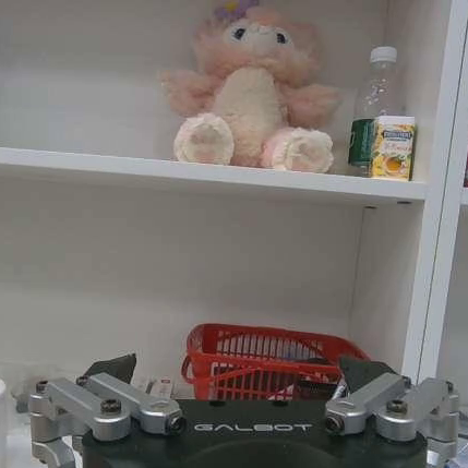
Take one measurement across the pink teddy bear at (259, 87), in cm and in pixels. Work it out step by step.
Physical size ≈ 23.9 cm
Edges: (161, 79), (337, 94)
Size in pixels = √((337 − 161)² + (94 − 79)²) = 177 px
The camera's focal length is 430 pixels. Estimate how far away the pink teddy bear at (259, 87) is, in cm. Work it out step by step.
Distance = focal length × physical size ÷ size in pixels = 430 × 23.9 ÷ 177 = 58.1 cm
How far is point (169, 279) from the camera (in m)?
0.71
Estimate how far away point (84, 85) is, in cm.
69.3
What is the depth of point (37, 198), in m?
0.71
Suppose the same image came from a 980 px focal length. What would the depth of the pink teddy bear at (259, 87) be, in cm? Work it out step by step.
Distance = focal length × physical size ÷ size in pixels = 980 × 23.9 ÷ 177 = 132.3 cm
